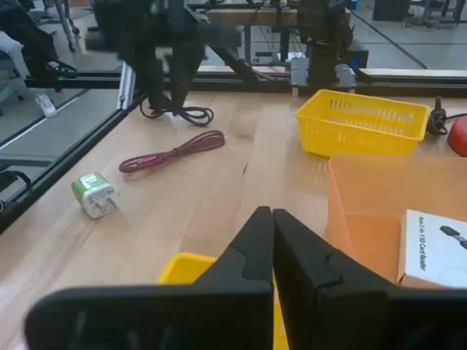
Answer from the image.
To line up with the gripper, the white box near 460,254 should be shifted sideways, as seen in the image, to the left.
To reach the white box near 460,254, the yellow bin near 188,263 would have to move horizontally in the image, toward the right.
